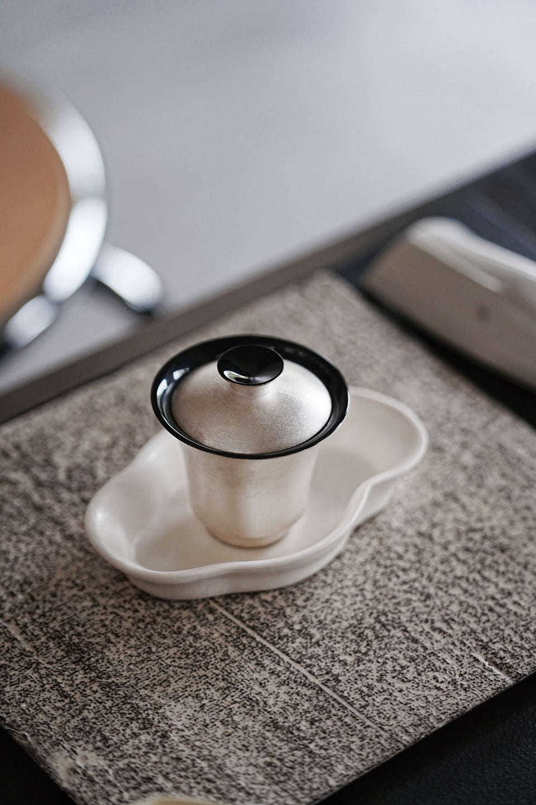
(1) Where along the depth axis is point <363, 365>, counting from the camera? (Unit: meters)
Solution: 0.793 m.
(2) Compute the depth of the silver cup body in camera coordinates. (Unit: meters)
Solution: 0.611 m.
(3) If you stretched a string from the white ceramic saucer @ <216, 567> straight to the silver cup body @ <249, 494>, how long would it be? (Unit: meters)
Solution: 0.041 m.
